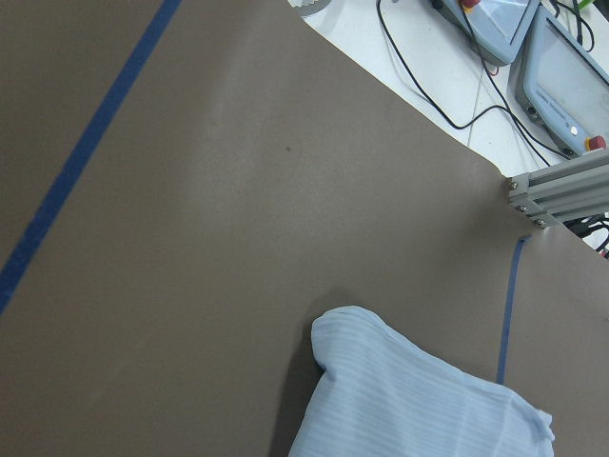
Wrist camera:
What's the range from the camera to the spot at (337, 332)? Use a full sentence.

As far as I can tell, the spot at (337, 332) is 31.6 cm from the camera.

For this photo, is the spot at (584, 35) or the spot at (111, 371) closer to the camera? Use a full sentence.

Comparing the spot at (584, 35) with the spot at (111, 371), the nearer to the camera is the spot at (111, 371).

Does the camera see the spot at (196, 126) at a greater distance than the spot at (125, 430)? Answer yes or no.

Yes.

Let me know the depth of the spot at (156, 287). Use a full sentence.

Along the camera's viewing axis, the spot at (156, 287) is 27.0 cm out.

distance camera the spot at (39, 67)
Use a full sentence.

The camera is separated from the spot at (39, 67) by 26.0 cm.

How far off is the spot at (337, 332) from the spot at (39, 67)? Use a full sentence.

The actual distance between the spot at (39, 67) and the spot at (337, 332) is close to 25.3 cm.

